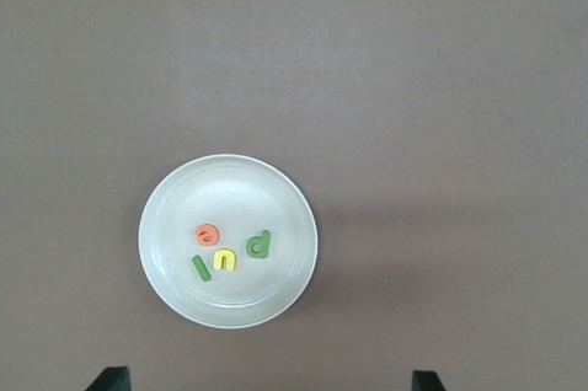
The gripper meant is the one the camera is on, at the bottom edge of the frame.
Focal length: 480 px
Input: Does the TCP fall short of the plate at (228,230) after 20 cm along its heading?
Output: Yes
Input: If you want to line up with the plate, is it a left or a right move?
Output: left
